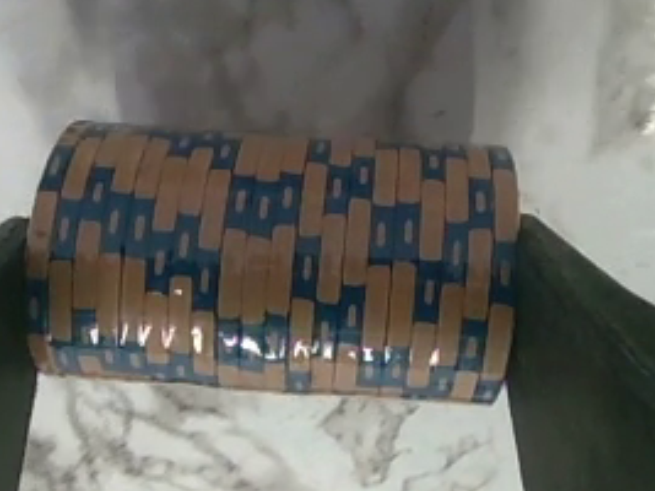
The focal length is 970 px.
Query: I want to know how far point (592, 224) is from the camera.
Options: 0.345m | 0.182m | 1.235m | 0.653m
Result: 0.182m
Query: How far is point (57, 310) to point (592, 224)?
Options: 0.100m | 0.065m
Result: 0.100m
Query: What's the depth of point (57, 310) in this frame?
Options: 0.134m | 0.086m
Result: 0.134m
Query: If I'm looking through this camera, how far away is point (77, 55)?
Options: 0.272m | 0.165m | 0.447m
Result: 0.165m
